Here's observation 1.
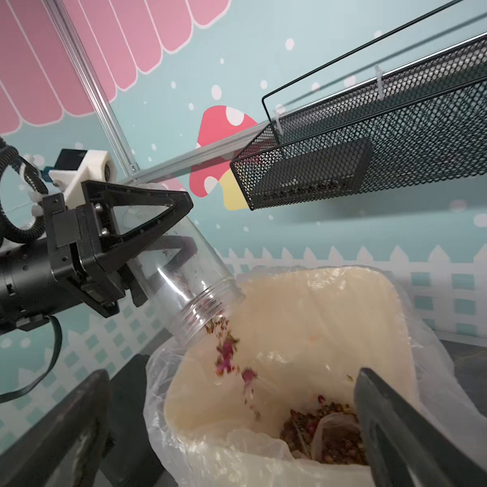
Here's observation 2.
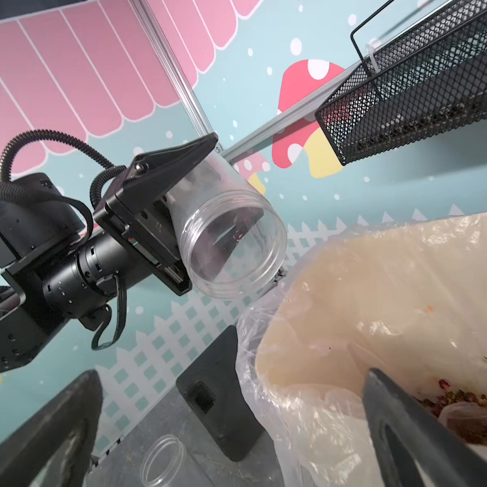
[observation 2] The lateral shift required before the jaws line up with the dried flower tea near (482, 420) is 0.28 m right.
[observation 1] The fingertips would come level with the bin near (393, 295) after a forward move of 0.15 m.
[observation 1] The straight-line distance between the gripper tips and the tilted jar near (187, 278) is 0.12 m.
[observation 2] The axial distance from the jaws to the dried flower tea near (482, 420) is 0.13 m.
